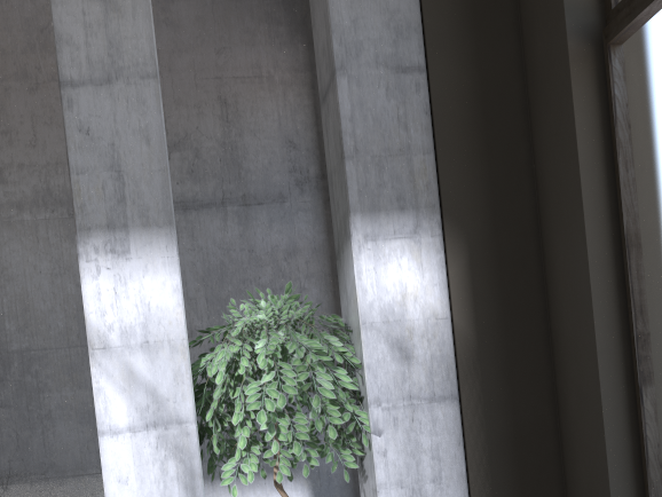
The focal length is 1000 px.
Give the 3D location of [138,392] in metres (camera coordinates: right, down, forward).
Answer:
(-0.81, 0.60, 4.20)

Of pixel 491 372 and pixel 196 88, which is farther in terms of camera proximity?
pixel 196 88

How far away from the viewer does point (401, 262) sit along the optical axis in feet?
14.6

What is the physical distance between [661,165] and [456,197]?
0.98m

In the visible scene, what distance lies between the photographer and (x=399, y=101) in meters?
4.56

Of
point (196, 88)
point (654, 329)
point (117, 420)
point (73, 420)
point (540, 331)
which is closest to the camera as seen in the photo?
point (654, 329)

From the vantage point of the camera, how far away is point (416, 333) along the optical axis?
4395 mm

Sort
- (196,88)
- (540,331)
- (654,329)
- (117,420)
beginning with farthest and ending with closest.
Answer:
(196,88) → (540,331) → (117,420) → (654,329)

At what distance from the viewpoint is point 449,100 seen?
15.1ft

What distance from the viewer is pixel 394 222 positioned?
447 cm

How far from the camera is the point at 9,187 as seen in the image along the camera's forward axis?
7.66m

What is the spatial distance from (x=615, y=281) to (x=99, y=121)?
7.26 ft

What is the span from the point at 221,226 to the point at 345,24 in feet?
11.3

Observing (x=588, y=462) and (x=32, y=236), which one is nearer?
(x=588, y=462)

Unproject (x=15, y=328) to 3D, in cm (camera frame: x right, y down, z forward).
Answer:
(-230, 59, 748)

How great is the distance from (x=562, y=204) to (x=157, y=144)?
1710 millimetres

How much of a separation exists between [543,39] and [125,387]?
228 centimetres

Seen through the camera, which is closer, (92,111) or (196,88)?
(92,111)

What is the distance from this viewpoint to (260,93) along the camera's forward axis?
8034 millimetres

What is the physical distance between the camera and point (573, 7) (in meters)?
4.19

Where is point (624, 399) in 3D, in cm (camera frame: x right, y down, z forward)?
(118, 59, 395)

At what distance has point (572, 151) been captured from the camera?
415 centimetres

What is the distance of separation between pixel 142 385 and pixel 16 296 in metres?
3.65
